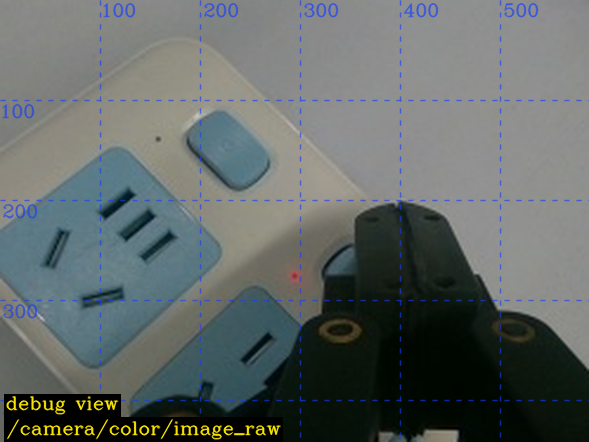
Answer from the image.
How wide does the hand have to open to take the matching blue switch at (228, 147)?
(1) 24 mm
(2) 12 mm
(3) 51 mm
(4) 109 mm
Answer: (2)
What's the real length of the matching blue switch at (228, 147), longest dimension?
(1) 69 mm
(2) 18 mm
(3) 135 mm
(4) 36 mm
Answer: (2)
